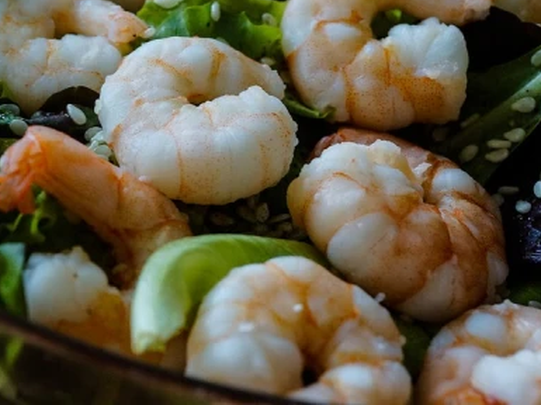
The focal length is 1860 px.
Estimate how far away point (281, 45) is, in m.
0.401
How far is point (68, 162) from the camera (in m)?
0.339
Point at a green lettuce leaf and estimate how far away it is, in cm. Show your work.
Location: (194, 280)
Endpoints: (131, 321), (295, 241)
Size in the image = sqrt((295 - 131)^2 + (321 - 241)^2) = 182 px
True size: about 3.2 cm
Distance from the camera = focal length * true size / size in the image = 1860 * 3.2 / 182 = 32.7 cm
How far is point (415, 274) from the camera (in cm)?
34.5
